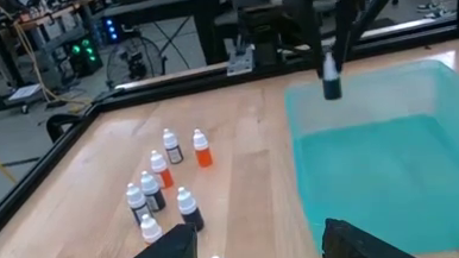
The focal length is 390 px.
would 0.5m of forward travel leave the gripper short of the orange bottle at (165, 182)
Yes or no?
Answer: No
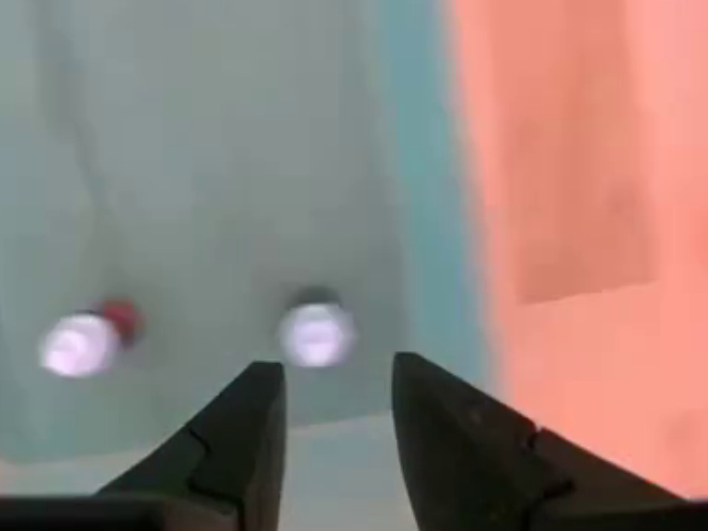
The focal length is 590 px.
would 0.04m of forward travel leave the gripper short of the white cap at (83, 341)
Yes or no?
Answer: Yes
